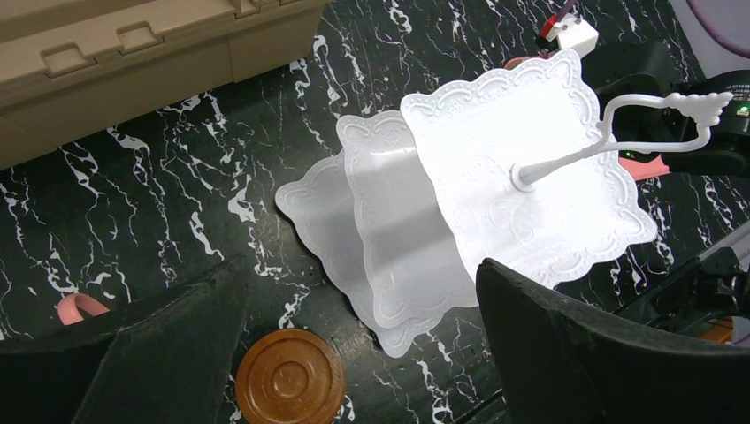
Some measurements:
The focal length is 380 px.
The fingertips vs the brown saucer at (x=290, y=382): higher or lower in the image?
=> Higher.
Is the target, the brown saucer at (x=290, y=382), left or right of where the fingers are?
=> Left.
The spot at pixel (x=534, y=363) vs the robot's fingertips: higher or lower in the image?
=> Lower.
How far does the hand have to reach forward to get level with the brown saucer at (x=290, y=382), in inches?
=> 1.6 in.
